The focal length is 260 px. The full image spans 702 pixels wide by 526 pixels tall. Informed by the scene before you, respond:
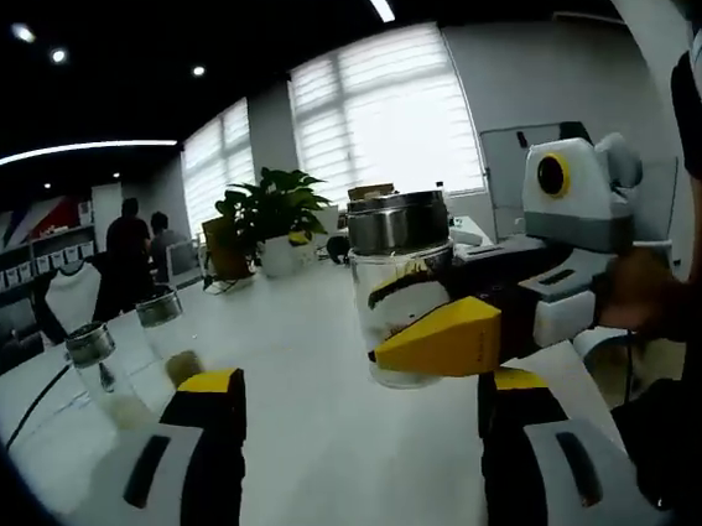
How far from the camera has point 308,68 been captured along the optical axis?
2230 mm

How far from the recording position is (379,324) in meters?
0.110

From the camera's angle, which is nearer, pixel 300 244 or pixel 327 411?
pixel 327 411

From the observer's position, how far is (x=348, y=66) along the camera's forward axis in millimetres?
2069

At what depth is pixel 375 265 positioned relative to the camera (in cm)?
10.2

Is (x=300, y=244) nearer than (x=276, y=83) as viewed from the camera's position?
Yes

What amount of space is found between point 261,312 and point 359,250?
0.461 meters

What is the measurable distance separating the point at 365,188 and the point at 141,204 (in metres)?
4.684

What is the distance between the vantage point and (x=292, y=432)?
0.181 m

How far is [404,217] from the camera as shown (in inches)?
3.72

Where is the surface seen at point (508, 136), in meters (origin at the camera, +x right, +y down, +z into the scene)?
(1.139, -0.920, 1.484)

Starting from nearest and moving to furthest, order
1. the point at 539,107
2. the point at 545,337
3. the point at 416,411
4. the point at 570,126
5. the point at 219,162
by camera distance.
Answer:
the point at 545,337
the point at 416,411
the point at 570,126
the point at 539,107
the point at 219,162

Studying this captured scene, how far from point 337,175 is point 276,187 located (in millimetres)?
1712

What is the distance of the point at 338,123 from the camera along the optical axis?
2.283m

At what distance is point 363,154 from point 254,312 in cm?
210.5

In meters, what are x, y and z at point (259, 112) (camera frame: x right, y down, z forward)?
(-1.100, -1.758, 2.557)

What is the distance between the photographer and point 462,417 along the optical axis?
16.1cm

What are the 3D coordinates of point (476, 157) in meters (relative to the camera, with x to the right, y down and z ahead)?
(1.043, -0.882, 1.878)

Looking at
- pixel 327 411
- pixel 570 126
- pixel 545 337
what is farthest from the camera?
pixel 570 126

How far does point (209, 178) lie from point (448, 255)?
3884mm

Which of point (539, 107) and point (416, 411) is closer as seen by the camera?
point (416, 411)

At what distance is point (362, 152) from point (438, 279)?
240.7 centimetres

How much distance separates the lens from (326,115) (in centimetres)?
231.1
